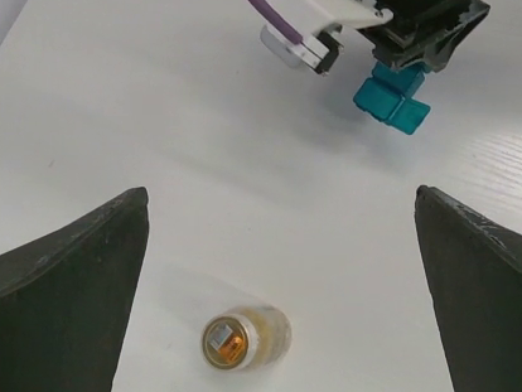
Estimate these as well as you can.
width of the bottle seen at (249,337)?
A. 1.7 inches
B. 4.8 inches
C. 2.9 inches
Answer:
A.
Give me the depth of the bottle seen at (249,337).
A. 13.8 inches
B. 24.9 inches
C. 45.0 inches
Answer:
A.
